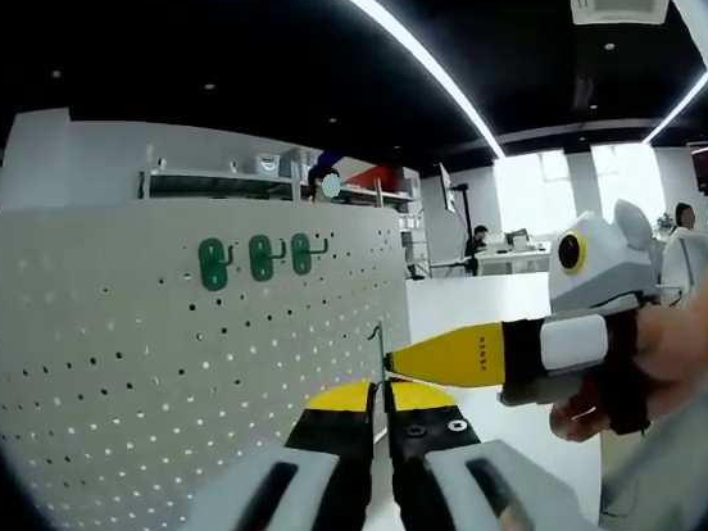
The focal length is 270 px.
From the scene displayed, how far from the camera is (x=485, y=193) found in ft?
16.29

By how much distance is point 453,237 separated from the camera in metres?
5.10

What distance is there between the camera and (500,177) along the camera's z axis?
4751 millimetres

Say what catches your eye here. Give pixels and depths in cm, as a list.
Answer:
- white pegboard mounting plate (154,364): 16.6 cm
- white tabletop (488,307): 104.4 cm

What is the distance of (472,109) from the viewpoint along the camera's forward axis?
273.3 centimetres

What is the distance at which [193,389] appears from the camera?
0.620ft

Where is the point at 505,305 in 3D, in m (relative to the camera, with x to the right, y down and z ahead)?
(0.633, 0.176, 1.005)

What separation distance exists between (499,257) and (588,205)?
3.04 meters

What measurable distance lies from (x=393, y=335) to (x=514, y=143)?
214.74 inches

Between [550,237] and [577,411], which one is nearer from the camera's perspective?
[577,411]

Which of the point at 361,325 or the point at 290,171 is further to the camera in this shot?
the point at 290,171

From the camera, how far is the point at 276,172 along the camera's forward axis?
102.76 inches

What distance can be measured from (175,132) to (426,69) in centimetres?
254.7

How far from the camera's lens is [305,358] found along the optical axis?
0.29 m

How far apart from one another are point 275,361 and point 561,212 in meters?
5.76

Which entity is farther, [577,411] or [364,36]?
[364,36]

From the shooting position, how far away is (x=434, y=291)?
5.079 ft

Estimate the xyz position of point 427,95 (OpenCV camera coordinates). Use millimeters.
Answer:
(941, -2247, 2991)
